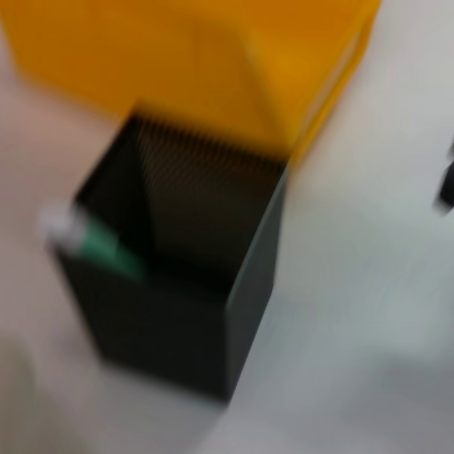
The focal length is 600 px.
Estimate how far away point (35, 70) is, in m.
0.380
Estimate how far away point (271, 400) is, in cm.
29.7
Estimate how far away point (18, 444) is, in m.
0.274
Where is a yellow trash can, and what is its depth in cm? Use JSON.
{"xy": [253, 73], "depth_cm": 29.6}
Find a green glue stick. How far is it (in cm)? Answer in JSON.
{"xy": [76, 233], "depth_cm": 21.2}
